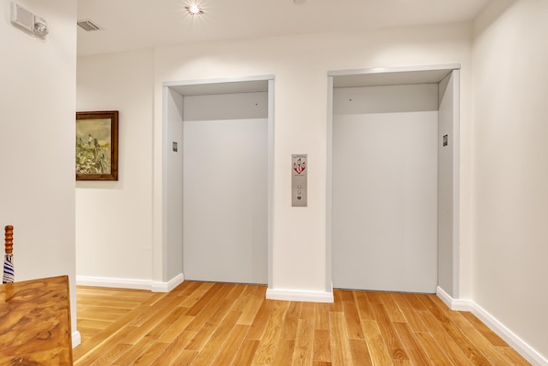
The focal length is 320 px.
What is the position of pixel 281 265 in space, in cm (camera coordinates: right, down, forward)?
(8, 87, 341)

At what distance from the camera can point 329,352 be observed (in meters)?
2.30

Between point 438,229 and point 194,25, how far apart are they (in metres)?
3.29

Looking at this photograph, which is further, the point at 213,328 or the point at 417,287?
the point at 417,287

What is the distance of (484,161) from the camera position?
9.58 ft

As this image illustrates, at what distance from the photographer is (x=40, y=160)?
6.90 feet

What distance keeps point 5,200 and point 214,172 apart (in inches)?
87.3

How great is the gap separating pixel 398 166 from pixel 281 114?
1409 mm

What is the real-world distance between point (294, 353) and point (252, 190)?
6.42ft

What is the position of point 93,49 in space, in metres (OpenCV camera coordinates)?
(-2.09, -1.54, 3.74)

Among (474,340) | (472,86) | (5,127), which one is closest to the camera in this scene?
(5,127)

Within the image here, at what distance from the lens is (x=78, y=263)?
3906 mm

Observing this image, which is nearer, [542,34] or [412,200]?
[542,34]

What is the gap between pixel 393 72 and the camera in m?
3.25

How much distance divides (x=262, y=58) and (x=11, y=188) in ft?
8.27

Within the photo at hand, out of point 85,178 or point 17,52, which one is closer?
point 17,52

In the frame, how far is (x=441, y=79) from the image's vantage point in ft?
11.3

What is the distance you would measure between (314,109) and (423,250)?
1.93 metres

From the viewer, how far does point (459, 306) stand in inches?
122

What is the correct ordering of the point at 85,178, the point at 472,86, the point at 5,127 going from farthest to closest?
the point at 85,178
the point at 472,86
the point at 5,127

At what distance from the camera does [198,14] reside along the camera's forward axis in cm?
300

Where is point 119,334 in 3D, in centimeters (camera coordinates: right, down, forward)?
(-124, 121, 256)

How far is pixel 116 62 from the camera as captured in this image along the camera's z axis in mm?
3814
